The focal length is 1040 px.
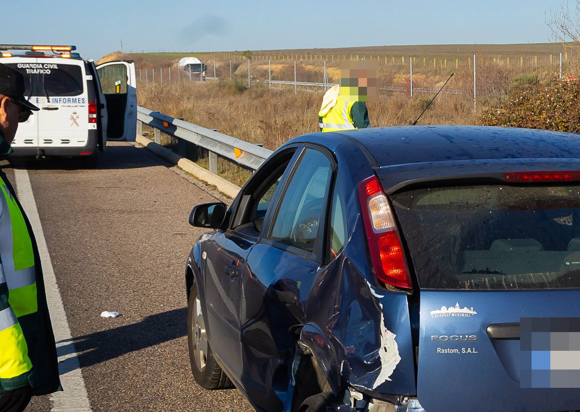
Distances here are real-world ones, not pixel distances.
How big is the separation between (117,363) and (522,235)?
3952mm

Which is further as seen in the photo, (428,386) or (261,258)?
(261,258)

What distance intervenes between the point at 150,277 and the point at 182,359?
3.04m

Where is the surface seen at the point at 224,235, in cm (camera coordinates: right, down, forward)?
(-35, 16, 568)

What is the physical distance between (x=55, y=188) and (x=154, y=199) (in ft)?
7.43

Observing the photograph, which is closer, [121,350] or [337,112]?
[121,350]

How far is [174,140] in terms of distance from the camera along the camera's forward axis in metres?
24.6

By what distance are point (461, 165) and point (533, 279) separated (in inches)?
22.9

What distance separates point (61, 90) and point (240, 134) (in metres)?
4.96

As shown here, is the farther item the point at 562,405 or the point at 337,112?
the point at 337,112

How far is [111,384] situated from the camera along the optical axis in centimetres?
644

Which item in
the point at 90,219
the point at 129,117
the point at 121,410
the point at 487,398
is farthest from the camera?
the point at 129,117

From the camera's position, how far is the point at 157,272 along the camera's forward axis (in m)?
10.2

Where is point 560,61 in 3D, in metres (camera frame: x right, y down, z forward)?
(6.09, -3.25, 23.37)

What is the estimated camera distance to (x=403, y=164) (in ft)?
12.9

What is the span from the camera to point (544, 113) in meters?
14.4

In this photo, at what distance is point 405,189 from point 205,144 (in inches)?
552

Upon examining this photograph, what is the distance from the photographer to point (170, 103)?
36.9 metres

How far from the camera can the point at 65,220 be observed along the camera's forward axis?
13.6 m

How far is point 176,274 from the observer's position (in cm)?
1007

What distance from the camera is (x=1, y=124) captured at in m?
3.54

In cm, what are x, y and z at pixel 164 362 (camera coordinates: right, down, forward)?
(-83, 104, 692)

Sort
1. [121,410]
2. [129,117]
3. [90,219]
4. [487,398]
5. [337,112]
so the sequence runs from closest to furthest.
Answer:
[487,398], [121,410], [337,112], [90,219], [129,117]
